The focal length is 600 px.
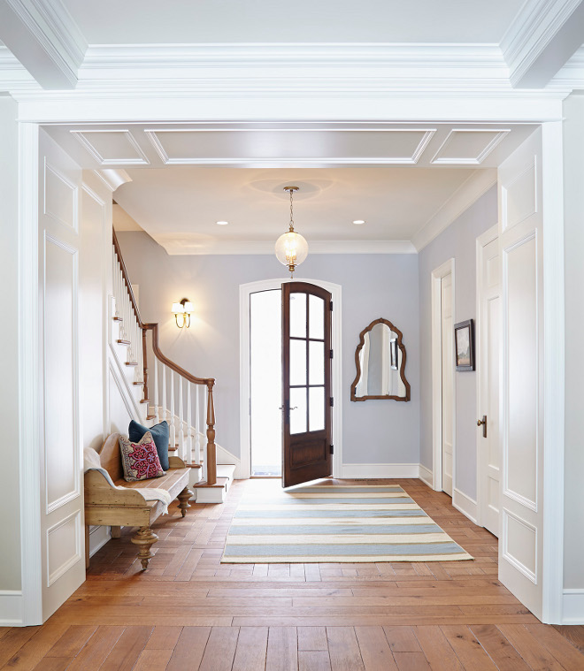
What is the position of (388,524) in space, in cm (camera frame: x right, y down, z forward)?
(82, 161, 508)

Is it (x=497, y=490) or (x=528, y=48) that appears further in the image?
(x=497, y=490)

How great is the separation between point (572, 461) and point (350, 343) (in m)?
4.53

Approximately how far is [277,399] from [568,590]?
6.94 meters

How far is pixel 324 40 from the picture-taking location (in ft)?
9.66

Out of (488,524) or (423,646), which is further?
(488,524)

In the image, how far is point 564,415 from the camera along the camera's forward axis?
3.07m

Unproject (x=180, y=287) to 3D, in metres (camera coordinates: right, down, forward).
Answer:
(-1.41, -0.60, 7.55)

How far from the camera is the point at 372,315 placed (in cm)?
754

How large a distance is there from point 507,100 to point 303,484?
198 inches

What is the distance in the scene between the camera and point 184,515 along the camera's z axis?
540 centimetres

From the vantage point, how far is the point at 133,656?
9.12ft

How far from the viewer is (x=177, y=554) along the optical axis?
14.1 feet

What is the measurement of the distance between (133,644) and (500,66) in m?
3.44

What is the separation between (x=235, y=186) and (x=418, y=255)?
3126 mm

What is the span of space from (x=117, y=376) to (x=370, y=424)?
3547mm

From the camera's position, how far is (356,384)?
24.3ft

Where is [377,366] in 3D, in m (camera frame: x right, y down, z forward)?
(1.07, 0.39, 7.46)

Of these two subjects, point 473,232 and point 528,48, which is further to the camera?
point 473,232

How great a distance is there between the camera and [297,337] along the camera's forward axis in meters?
6.96

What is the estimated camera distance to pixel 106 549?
4.43m
